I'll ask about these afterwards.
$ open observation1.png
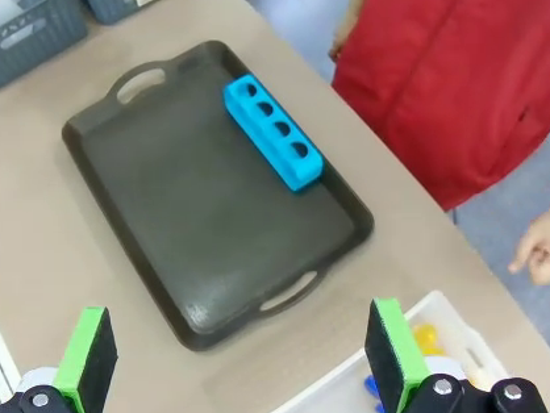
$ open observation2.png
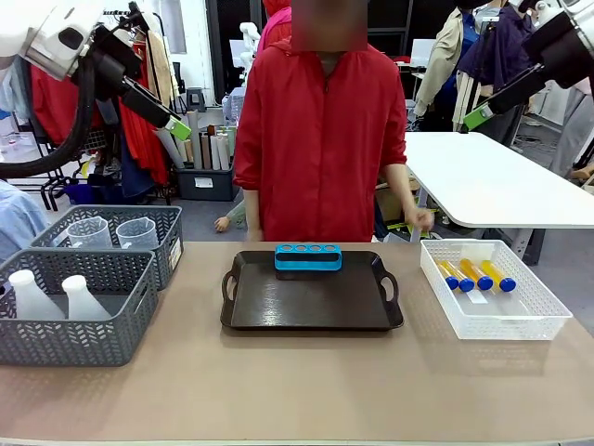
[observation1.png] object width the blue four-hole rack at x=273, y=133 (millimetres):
62
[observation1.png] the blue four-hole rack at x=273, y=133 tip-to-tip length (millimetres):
177
